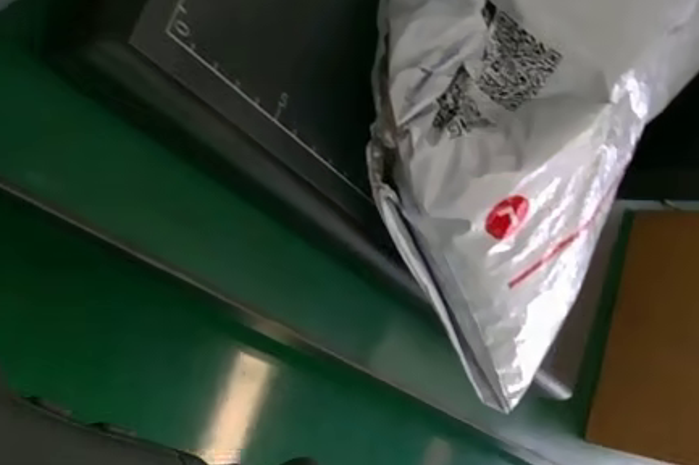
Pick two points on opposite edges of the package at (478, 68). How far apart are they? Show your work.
Real span: about 12.0 cm
Edge pixels: (381, 8), (627, 160)
Span in the image = sqrt((627 - 381)^2 + (160 - 8)^2) = 289 px
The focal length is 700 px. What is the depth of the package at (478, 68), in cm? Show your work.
Distance = focal length * real span / span in the image = 700 * 12.0 / 289 = 29.1 cm
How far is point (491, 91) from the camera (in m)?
0.268
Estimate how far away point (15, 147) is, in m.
0.219
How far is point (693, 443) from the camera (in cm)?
53.9
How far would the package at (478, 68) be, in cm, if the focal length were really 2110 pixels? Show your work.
Distance = focal length * real span / span in the image = 2110 * 12.0 / 289 = 87.6 cm
